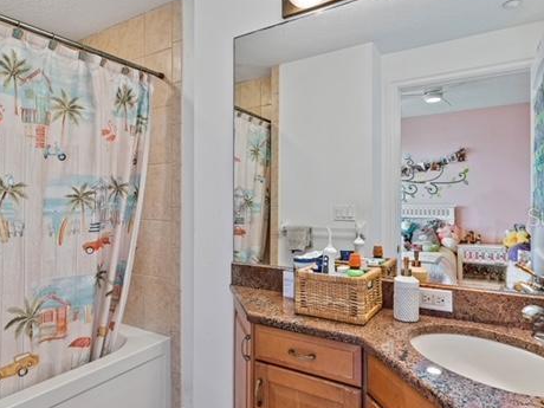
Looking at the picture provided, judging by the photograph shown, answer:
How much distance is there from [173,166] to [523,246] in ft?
5.61

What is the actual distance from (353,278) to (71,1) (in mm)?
2190

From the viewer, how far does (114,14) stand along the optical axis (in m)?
2.28

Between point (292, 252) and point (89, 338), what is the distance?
110cm

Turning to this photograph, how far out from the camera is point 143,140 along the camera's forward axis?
2055 millimetres

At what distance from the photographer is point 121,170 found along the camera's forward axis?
76.5 inches

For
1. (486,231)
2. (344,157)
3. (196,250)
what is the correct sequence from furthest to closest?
(196,250) > (344,157) > (486,231)

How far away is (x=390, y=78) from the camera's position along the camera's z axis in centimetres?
151

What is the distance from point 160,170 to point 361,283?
1.43 metres

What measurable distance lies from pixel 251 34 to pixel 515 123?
1172 millimetres

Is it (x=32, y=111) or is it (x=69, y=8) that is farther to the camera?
(x=69, y=8)

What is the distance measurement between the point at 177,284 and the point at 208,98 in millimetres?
1036

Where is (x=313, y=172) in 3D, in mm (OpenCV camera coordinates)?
(187, -142, 1674)

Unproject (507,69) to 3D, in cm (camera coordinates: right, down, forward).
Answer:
(81, -46, 132)

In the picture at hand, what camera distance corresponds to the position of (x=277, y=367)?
4.16 feet

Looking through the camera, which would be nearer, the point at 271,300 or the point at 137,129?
the point at 271,300

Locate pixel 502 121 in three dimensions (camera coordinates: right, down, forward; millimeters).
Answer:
(804, -288, 1329)

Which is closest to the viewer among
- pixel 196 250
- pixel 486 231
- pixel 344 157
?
pixel 486 231

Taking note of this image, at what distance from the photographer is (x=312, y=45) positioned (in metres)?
1.68

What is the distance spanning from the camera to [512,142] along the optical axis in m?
1.31

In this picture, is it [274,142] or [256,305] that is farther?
[274,142]

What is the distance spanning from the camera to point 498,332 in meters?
1.17

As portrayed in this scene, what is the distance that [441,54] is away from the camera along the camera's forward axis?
143 cm
